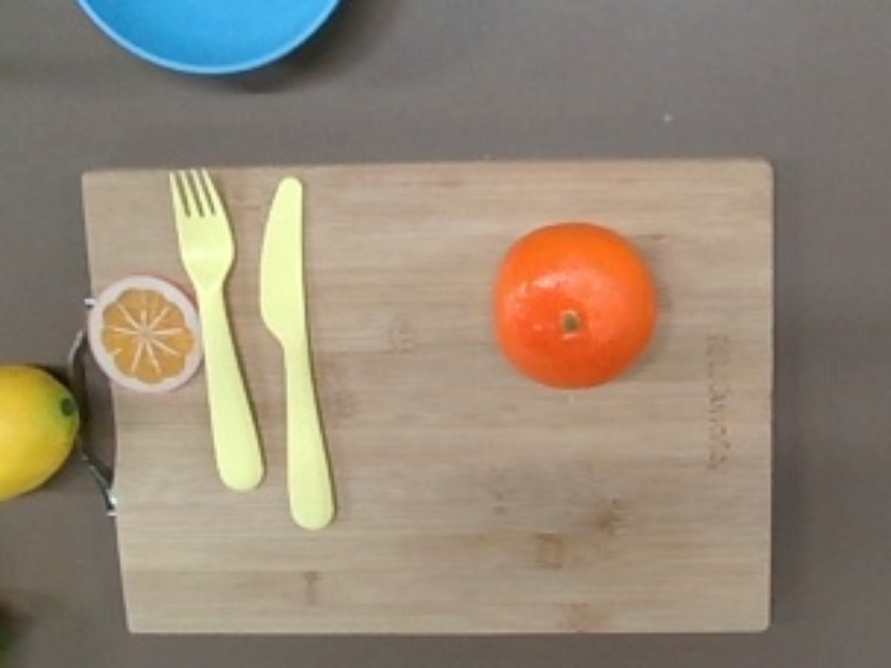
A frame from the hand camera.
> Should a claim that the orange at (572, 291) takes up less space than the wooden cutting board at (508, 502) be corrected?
no
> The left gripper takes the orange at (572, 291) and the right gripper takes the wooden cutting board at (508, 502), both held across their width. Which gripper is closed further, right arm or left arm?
left arm
